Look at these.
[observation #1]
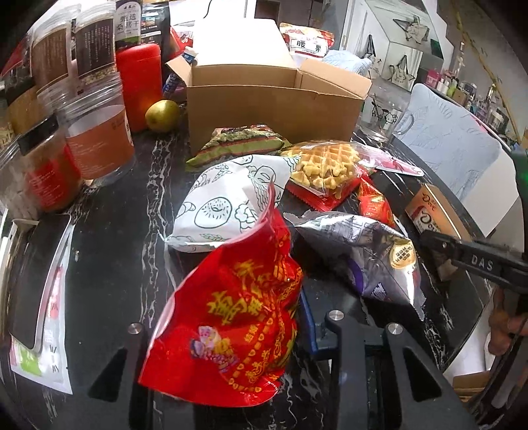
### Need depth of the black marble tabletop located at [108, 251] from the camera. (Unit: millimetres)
About 134 millimeters

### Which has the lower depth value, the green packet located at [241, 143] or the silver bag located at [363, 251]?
The silver bag

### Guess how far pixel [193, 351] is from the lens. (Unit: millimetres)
About 57 millimeters

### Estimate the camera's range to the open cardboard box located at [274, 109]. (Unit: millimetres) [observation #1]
About 206 millimeters

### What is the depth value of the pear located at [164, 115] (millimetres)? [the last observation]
About 238 millimeters

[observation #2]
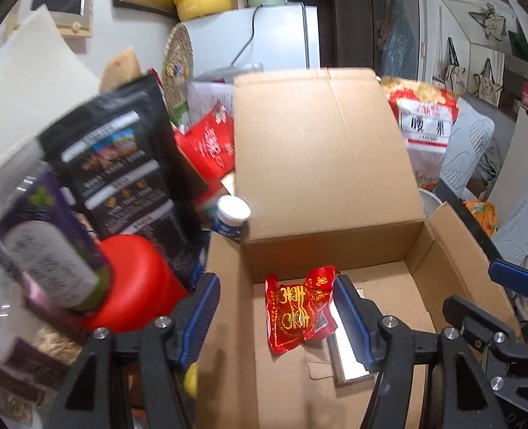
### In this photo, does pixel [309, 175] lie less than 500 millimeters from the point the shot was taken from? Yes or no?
Yes

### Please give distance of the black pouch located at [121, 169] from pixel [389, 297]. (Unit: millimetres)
About 348 millimeters

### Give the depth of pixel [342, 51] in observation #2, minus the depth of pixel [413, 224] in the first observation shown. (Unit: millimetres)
2424 millimeters

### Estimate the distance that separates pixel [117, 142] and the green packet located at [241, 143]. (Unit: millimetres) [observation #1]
About 143 millimeters

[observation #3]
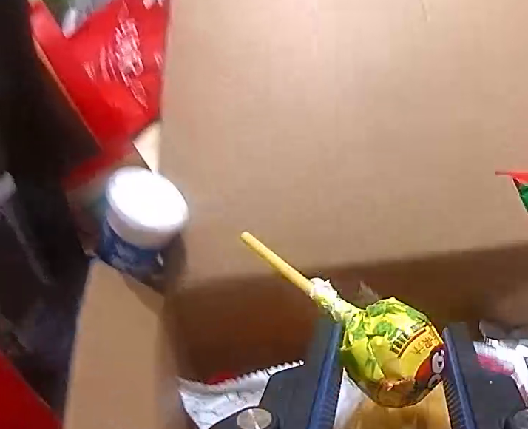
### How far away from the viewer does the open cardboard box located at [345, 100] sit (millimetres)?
About 215 millimeters

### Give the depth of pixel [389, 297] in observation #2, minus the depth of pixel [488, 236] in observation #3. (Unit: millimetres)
51 millimeters

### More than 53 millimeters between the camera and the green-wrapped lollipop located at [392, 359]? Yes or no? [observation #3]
Yes

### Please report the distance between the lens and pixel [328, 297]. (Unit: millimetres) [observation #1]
About 133 millimeters

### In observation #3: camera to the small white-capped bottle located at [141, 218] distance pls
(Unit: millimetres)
About 172 millimeters

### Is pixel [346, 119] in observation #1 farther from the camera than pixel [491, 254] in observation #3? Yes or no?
Yes

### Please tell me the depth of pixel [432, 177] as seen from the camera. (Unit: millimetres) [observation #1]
About 295 millimeters

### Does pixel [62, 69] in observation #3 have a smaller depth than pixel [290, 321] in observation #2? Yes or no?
Yes

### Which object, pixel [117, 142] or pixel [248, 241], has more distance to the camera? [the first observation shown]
Pixel [117, 142]

